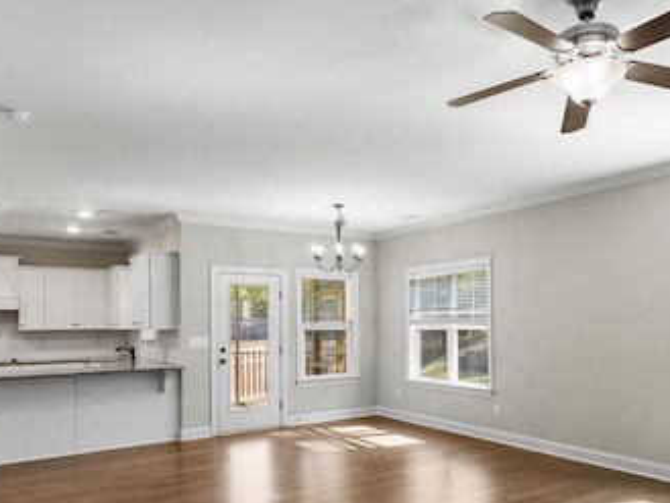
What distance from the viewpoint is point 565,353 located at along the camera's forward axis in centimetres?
539

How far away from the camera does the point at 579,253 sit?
17.5ft

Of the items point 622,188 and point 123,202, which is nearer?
point 622,188

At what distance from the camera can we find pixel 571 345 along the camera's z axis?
5328 millimetres

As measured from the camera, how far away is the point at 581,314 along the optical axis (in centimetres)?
524

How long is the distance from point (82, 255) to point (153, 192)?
4.23 metres

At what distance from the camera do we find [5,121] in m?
4.37

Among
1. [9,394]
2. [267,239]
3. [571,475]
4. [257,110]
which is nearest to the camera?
[257,110]

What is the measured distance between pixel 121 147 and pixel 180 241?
2724mm

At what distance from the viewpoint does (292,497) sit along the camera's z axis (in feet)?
14.9

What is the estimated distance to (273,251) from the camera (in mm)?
7926

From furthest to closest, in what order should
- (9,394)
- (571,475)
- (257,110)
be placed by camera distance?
(9,394), (571,475), (257,110)

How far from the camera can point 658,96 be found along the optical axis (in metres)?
3.23

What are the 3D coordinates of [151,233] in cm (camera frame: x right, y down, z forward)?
(-239, -19, 878)

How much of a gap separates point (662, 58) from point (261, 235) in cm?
575

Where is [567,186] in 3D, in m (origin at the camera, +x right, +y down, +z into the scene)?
(2.25, -0.64, 5.43)

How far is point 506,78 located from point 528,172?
1.97 meters

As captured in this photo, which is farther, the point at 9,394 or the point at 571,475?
the point at 9,394

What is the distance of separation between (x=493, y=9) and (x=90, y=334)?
8.72 metres

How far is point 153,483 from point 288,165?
294cm

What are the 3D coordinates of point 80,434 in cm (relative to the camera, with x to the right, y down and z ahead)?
(-260, 197, 667)

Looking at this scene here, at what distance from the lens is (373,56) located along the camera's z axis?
3.04m

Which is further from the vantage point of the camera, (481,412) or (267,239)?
(267,239)
